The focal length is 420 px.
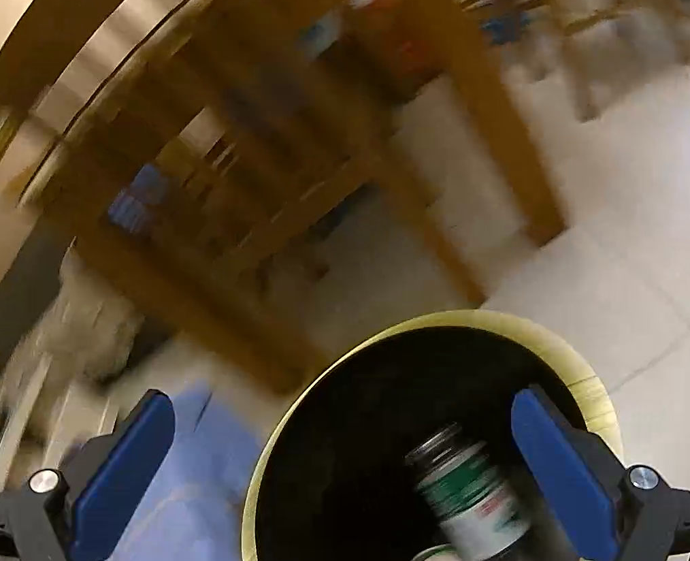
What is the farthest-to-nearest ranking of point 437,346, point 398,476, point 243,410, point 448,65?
point 243,410 → point 448,65 → point 398,476 → point 437,346

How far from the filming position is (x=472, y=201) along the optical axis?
105.1cm

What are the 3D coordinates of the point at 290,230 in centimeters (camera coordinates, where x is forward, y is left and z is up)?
(67.4, 8.8, 8.1)

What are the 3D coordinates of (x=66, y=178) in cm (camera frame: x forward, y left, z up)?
(59.1, 48.1, 17.3)

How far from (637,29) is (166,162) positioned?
1.567 meters

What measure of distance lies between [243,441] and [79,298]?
1.410 metres

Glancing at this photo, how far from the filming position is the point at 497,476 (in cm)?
30.9

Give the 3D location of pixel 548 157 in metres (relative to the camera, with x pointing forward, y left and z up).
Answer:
(0.955, -0.526, 0.314)

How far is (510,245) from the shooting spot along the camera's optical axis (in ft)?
2.861

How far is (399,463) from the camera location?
1.125 feet

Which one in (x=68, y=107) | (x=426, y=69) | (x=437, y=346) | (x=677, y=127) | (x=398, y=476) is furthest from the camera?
(x=426, y=69)

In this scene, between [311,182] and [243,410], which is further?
[243,410]

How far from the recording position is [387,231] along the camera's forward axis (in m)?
1.195

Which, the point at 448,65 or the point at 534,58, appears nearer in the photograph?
the point at 448,65

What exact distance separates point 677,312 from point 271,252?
70.2 cm

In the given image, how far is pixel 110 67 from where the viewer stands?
46.0cm

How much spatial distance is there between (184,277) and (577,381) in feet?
2.526

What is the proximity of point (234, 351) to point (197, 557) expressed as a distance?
678mm

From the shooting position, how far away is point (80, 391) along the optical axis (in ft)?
4.575

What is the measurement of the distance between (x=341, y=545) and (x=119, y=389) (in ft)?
5.849

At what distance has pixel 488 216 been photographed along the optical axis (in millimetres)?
974

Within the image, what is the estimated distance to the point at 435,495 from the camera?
1.016ft

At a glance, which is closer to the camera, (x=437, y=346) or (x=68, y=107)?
(x=437, y=346)
